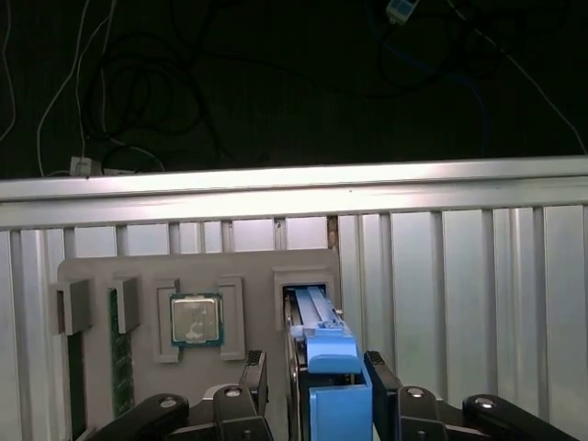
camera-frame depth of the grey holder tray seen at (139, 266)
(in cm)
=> 26.0 centimeters
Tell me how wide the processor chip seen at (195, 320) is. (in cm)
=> 3.5 centimeters
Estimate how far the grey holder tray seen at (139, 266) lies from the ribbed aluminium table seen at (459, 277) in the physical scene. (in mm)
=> 238 millimeters
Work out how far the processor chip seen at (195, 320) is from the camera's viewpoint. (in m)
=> 0.251 meters
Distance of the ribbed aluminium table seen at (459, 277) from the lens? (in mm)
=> 274 millimeters
